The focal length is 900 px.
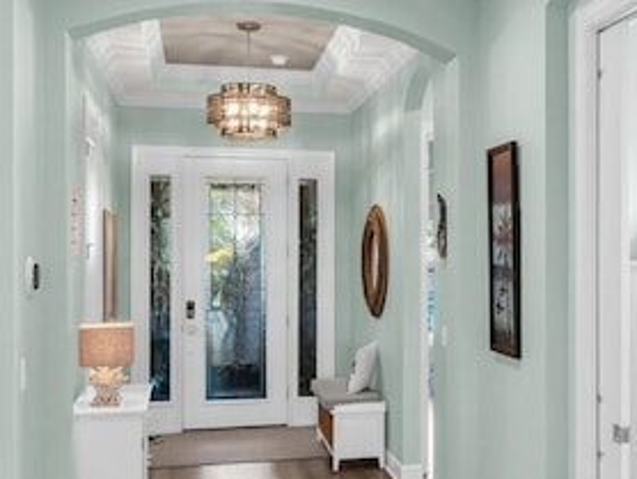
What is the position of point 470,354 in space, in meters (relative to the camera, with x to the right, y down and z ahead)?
(0.72, 0.54, 4.18)

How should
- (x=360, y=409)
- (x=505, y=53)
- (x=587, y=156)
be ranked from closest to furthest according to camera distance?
(x=587, y=156), (x=505, y=53), (x=360, y=409)

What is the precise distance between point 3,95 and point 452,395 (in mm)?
2393

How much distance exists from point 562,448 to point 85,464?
7.33 ft

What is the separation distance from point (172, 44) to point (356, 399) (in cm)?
276

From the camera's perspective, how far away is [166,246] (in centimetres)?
778

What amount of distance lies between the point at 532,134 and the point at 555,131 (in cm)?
15

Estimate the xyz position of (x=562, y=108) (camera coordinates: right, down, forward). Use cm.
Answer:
(93, -50, 333)

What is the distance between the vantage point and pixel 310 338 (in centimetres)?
786

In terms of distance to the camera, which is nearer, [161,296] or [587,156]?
[587,156]

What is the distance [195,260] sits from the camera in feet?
25.5

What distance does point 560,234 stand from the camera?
3346mm

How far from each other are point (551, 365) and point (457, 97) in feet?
4.88

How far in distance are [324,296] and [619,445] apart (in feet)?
16.1

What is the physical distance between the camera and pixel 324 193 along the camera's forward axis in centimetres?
785

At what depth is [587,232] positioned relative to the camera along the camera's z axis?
3164 millimetres

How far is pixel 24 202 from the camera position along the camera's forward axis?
3495 millimetres

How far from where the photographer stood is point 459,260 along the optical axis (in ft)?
14.0

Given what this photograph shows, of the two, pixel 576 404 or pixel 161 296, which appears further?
pixel 161 296

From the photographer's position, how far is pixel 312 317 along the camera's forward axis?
786cm

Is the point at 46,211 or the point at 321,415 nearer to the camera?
the point at 46,211

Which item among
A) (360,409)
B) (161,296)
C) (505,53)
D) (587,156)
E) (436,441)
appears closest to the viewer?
(587,156)

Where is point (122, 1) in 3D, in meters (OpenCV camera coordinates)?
(-0.80, -1.00, 3.98)
